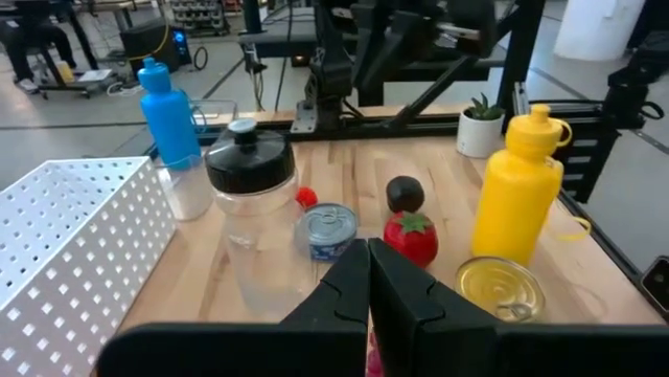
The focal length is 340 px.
Input: To put the blue bottle at (165, 108) dead centre, is aiming the camera a bit more to the right the correct fix?
Output: no
Input: With fake shallow focus locked on the nearest part of the scene, which of the black lid or the blue bottle at (165, 108) would look softer?
Output: the blue bottle
Input: A robot ignoring depth compares the image sizes of the black lid and the dark round fruit at (405, 195). Would it overestimate or underestimate the true size of the black lid relative to the dark round fruit at (405, 195)?
Output: overestimate
Input: If the image is cropped to the columns between its left edge and the blue bottle at (165, 108)'s center, is the dark round fruit at (405, 195)'s center inside the crop?
Output: no
Input: Is a leftward move in the image the correct choice for getting from the dark round fruit at (405, 195) to the black lid?
Output: yes
